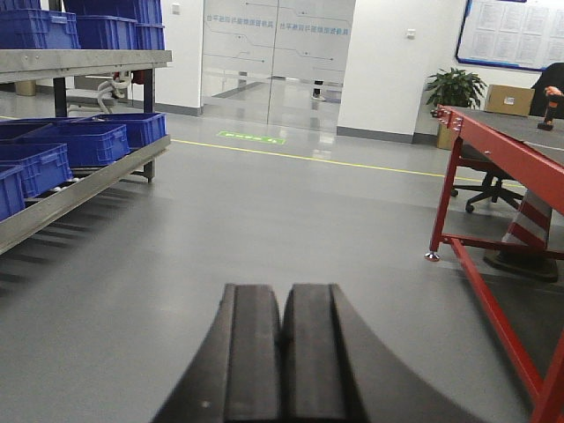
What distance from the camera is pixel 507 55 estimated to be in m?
5.30

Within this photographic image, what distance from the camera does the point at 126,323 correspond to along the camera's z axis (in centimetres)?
160.5

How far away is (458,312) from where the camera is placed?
6.244 feet

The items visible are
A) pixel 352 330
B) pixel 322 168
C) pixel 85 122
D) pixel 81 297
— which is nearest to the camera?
pixel 352 330

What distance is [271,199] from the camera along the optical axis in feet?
9.93

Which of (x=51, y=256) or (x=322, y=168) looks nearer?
(x=51, y=256)

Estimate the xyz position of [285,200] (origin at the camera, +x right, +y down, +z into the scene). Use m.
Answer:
(0.026, 0.018, 3.036)

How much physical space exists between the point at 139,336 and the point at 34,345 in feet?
1.08

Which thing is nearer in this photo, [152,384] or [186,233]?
[152,384]

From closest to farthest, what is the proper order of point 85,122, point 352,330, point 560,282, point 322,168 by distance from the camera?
point 352,330 → point 560,282 → point 85,122 → point 322,168

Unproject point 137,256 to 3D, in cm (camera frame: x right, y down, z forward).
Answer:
(-68.8, 27.7, 208.1)

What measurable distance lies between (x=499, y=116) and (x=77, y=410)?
232.2cm

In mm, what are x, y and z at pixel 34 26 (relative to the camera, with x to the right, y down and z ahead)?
(-907, -629, 1605)

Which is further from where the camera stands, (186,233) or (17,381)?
(186,233)

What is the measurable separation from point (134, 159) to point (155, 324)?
1.11m

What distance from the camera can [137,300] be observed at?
5.710 ft

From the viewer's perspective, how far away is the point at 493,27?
5233mm

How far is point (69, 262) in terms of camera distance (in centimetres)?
196.8

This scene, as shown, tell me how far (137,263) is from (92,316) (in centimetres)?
41.9

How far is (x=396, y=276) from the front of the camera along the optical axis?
215.4cm

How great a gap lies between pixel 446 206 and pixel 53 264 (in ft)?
6.33

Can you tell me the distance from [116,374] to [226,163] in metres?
2.56

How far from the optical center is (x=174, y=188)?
3041 mm
